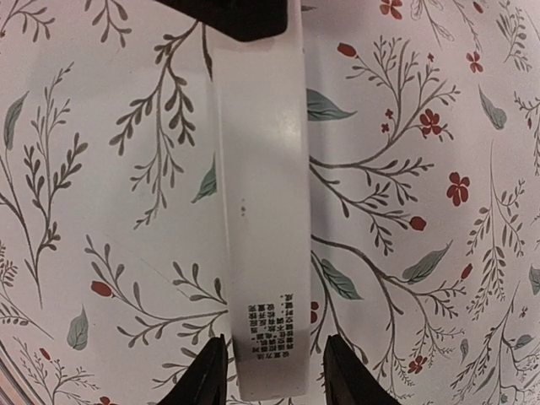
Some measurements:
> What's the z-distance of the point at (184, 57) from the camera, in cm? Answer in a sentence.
The point at (184, 57) appears at a camera distance of 10.0 centimeters.
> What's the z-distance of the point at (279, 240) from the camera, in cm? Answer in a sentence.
The point at (279, 240) appears at a camera distance of 8.8 centimeters.
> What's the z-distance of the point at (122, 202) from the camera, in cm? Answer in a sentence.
The point at (122, 202) appears at a camera distance of 10.6 centimeters.
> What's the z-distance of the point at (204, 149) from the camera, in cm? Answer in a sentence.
The point at (204, 149) appears at a camera distance of 10.6 centimeters.
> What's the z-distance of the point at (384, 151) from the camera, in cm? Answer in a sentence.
The point at (384, 151) appears at a camera distance of 11.4 centimeters.
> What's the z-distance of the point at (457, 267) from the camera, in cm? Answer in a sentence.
The point at (457, 267) appears at a camera distance of 12.9 centimeters.
